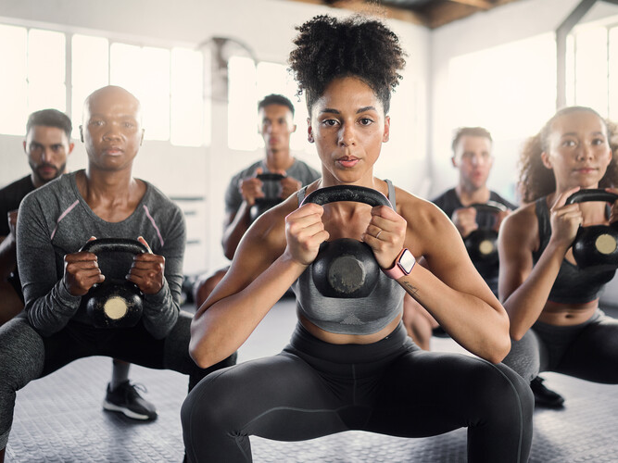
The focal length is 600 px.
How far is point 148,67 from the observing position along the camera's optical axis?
6647 millimetres

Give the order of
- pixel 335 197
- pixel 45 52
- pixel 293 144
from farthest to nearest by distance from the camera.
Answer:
pixel 293 144 → pixel 45 52 → pixel 335 197

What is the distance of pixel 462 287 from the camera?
140cm

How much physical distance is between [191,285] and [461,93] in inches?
177

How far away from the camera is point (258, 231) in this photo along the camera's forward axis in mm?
1509

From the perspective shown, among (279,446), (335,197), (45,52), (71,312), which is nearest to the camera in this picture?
(335,197)

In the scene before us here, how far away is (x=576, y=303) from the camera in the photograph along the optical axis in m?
2.06

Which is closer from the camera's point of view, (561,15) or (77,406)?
(77,406)

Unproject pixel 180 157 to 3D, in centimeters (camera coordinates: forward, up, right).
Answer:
(675, 82, -143)

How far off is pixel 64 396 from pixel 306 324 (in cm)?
178

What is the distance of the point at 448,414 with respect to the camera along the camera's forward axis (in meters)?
1.32

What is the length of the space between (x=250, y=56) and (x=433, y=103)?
9.38 ft

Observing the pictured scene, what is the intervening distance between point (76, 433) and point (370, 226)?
5.49ft

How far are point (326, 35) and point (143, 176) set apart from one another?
207 inches

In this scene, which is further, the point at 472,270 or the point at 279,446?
the point at 279,446

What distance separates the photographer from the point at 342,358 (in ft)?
4.82

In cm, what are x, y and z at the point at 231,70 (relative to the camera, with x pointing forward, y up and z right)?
(710, 188, -91)

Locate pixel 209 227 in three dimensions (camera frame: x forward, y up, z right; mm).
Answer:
(6924, 48, -1131)

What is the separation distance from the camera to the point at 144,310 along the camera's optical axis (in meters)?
1.83

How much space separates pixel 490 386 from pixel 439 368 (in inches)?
5.6

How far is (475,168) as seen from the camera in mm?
3374

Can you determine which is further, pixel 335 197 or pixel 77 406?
pixel 77 406

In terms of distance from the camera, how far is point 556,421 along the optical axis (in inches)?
96.5
